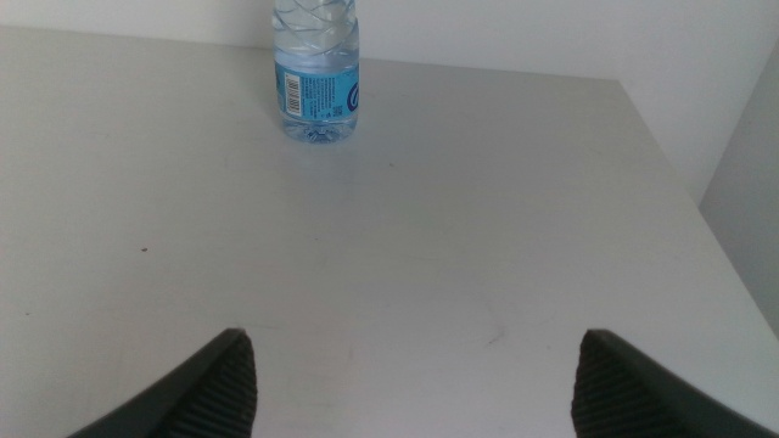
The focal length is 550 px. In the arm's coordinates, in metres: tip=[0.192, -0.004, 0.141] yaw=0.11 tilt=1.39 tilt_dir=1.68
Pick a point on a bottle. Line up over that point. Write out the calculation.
Bottle: pixel (314, 23)
Going straight down, the gripper lands: below the picture
Gap right in the picture ≈ -0.063 m
Gap up in the picture ≈ 0.335 m
Picture right, in the arm's axes = (cos(yaw), sin(yaw)) = (cos(0.11), sin(0.11)) = (0.994, 0.110)
Picture up, in the arm's axes = (-sin(yaw), cos(yaw)) = (-0.110, 0.994)
Move = gap right · picture right + gap up · picture up = -0.063 · (0.994, 0.110) + 0.335 · (-0.110, 0.994) = (-0.099, 0.326) m
Target = tip + move = (0.192, -0.004) + (-0.099, 0.326) = (0.093, 0.322) m
Distance to move = √((-0.099)² + 0.326²) = 0.341 m
Lined up already (within 0.02 m)? 0.341 ≥ 0.02, so no
